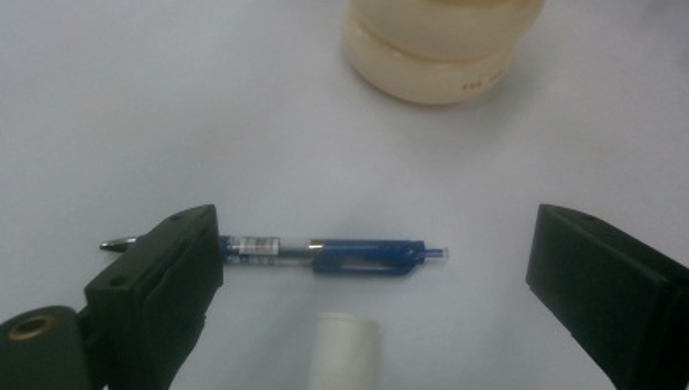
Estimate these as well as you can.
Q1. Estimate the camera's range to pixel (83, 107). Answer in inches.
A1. 8 in from the camera.

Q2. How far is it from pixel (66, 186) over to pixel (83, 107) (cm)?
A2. approx 5 cm

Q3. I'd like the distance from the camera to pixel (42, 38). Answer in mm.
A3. Around 222 mm.

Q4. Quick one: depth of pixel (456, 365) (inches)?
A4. Depth: 6 in.

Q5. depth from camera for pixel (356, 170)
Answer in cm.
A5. It's about 19 cm away.

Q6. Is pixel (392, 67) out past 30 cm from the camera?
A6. Nope

